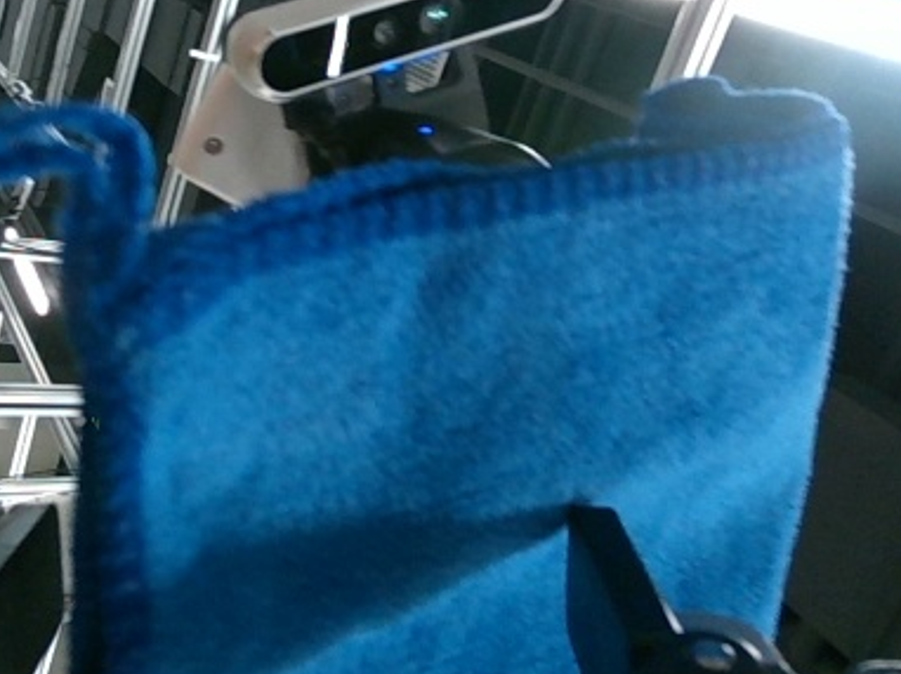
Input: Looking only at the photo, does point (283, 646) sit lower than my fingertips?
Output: Yes.
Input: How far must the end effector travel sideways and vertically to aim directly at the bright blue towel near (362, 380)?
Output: 0.9 cm right and 4.4 cm up, then it's aligned.
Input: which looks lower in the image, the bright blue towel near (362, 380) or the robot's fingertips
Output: The robot's fingertips are lower in the image.
